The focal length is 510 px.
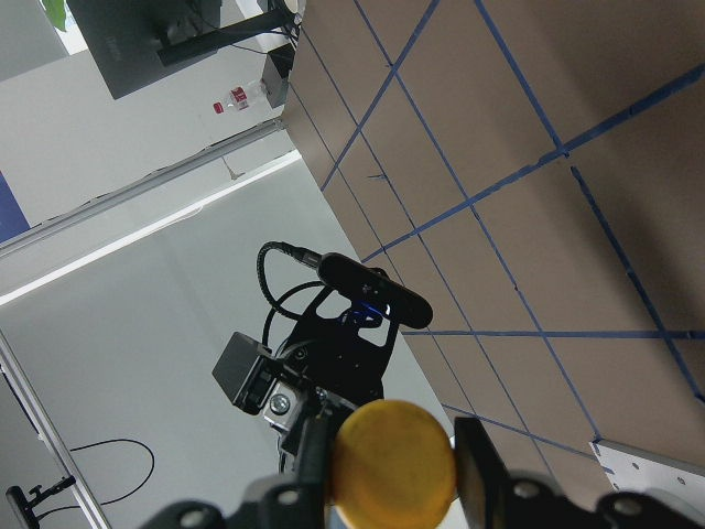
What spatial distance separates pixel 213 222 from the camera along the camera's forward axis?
2.599 metres

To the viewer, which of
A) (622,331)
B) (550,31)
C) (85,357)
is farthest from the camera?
(85,357)

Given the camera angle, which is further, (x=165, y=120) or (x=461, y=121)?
(x=165, y=120)

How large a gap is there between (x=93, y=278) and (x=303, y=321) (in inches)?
94.88

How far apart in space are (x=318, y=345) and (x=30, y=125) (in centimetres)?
270.5

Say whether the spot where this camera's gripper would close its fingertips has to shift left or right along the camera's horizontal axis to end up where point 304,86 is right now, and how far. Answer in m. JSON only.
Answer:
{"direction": "left", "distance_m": 0.129}

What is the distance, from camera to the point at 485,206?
77.7 centimetres

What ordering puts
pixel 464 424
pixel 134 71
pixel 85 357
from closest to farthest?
pixel 464 424
pixel 134 71
pixel 85 357

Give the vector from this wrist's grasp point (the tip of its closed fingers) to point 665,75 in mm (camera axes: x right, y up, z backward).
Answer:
(250, 217, -269)

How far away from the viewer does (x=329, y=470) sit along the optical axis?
146 mm

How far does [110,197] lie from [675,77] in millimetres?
1292

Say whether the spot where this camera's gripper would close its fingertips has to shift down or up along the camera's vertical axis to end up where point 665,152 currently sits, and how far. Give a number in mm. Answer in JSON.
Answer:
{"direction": "up", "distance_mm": 160}

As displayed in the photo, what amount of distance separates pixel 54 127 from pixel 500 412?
2424 mm

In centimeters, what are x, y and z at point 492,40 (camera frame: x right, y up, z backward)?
(15.9, 25.8, -58.9)

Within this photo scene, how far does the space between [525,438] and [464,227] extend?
513 millimetres

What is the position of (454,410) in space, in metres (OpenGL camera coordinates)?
(0.276, -0.405, -1.423)

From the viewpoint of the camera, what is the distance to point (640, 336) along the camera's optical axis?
0.617 m

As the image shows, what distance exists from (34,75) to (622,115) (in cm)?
279.4

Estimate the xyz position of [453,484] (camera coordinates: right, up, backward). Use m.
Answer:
(0.028, -0.062, -0.144)

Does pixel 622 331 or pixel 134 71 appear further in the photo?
pixel 134 71

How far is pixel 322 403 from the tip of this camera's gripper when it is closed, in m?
0.096

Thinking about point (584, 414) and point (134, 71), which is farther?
point (134, 71)

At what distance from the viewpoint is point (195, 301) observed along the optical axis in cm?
253.3

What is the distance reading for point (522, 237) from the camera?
2.402 ft

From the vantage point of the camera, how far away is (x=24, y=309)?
237.5 centimetres

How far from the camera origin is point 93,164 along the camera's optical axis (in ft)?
8.132

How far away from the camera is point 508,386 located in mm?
1030
